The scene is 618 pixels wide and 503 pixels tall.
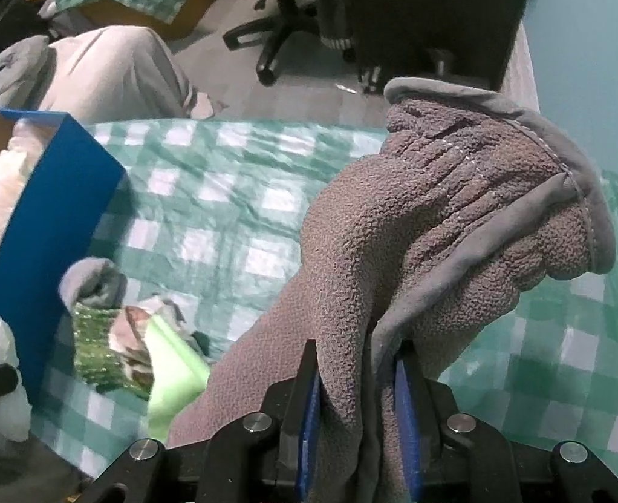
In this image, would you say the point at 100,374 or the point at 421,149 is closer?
the point at 421,149

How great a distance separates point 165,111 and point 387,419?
1389 millimetres

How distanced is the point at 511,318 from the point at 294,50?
1.452 m

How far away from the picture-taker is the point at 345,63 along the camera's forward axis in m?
1.304

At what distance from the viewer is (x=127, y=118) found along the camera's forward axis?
107.4cm

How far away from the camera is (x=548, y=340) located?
24.2 centimetres

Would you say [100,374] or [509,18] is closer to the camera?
[100,374]

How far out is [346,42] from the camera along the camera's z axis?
3.807 feet

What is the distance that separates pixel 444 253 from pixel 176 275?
27.9 cm

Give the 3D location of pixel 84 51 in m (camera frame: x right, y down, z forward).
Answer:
(-0.805, -0.682, 0.983)

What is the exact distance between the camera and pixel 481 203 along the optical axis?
9.8cm

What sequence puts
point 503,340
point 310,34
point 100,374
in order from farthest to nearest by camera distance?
1. point 310,34
2. point 100,374
3. point 503,340

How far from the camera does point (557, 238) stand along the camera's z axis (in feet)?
0.297

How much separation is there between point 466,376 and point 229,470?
23.5 cm

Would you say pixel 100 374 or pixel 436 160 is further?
pixel 100 374

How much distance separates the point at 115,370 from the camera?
29.2cm

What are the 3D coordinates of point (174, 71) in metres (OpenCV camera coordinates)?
(-0.526, -0.670, 1.228)

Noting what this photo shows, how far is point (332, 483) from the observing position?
0.092 m

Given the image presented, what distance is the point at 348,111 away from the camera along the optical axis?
1225 mm

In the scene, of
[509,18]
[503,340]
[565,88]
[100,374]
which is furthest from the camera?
[509,18]

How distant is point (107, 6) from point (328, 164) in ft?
6.102

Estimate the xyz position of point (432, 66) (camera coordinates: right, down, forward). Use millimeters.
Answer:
(364, -575, 1005)

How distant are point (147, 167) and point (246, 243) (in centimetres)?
16.4
